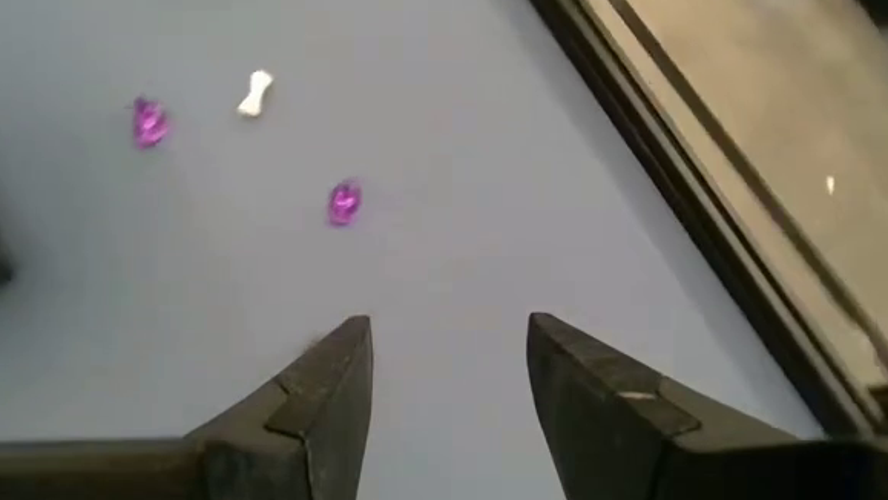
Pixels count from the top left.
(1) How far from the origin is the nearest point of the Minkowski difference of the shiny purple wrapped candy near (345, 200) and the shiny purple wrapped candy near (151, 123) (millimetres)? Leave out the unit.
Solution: 84
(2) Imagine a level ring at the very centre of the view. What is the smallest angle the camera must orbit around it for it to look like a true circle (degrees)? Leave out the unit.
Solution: 28
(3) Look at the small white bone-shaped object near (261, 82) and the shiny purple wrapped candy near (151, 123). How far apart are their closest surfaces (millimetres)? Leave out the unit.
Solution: 34
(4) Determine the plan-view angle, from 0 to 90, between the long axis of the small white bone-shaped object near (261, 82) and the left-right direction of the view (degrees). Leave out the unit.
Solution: 80
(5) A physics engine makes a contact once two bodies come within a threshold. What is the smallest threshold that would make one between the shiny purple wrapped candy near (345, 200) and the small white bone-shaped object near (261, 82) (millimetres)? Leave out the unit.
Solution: 54
